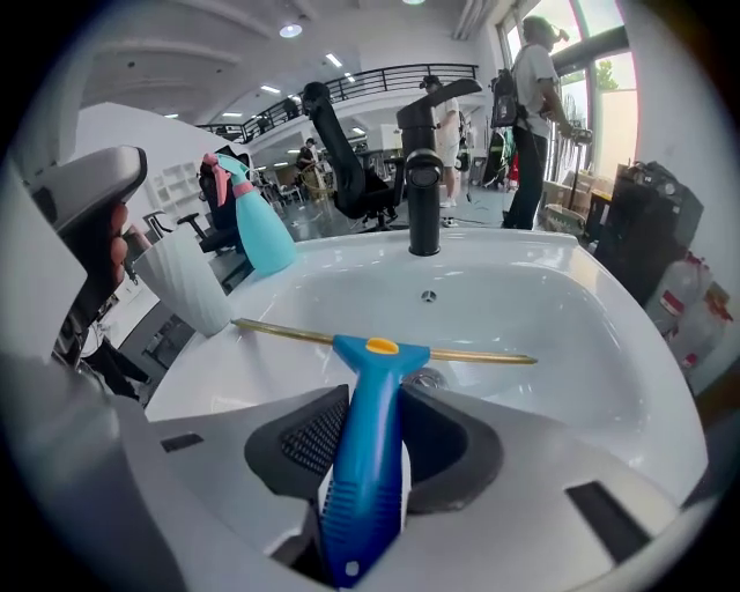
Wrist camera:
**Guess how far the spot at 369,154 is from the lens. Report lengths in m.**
Close to 1.246m.

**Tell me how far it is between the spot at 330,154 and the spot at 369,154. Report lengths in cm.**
My estimate is 55.0cm.

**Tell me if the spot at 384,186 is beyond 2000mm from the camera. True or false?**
false

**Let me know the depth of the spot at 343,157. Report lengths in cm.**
It's about 87.6cm away.

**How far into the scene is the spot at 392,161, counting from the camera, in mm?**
That's 844mm.

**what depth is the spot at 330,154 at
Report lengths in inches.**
It's about 34.8in away.

